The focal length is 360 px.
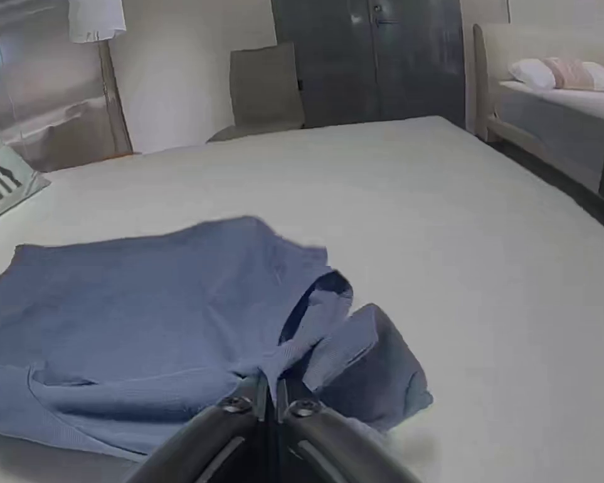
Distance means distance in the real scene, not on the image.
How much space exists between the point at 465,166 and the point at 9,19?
2351 millimetres

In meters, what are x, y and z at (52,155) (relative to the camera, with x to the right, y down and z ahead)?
(-1.511, -0.512, 1.777)

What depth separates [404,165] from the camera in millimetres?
757

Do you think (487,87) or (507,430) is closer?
(507,430)

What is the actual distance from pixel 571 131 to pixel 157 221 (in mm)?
1940

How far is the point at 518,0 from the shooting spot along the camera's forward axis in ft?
6.858

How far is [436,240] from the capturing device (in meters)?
0.473

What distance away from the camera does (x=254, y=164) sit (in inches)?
35.19

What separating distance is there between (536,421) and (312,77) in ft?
8.777

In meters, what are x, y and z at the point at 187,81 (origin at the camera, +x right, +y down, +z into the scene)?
(-0.878, -1.231, 2.475)

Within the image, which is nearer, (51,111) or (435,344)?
(435,344)

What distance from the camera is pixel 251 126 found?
1.758 meters

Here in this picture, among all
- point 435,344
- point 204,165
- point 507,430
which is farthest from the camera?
point 204,165

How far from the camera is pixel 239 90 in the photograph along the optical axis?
1.785 m

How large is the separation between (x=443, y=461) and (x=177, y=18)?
2.929m

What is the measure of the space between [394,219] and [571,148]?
1.639 metres

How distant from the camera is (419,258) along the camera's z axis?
1.442 ft

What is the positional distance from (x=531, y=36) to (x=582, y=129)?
4.232 feet

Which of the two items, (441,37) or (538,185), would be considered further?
(441,37)

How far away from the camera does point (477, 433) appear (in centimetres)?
22.7

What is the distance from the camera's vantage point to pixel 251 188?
29.01 inches

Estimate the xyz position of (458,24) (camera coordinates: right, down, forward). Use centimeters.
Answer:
(124.0, -166.6, 227.0)

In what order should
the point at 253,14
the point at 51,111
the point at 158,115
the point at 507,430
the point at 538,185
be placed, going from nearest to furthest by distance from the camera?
the point at 507,430 < the point at 538,185 < the point at 51,111 < the point at 253,14 < the point at 158,115
